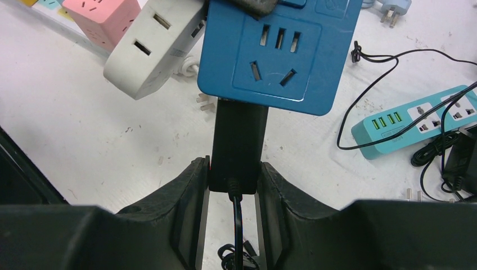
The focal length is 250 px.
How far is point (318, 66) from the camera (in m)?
0.100
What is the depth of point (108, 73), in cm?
10.1
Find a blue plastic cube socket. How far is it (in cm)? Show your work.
Location: (274, 57)
Edges: (205, 37), (345, 59)
Span in pixels = √((345 − 205)² + (59 − 37)²) = 142 px
Actual span ≈ 5.8 cm
Depth = focal length × actual span / span in pixels = 250 × 5.8 / 142 = 10.2 cm
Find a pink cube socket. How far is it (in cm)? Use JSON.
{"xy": [103, 17], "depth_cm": 26.5}
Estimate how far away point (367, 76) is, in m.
0.350
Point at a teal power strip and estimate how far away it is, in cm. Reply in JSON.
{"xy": [381, 125], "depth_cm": 29.5}
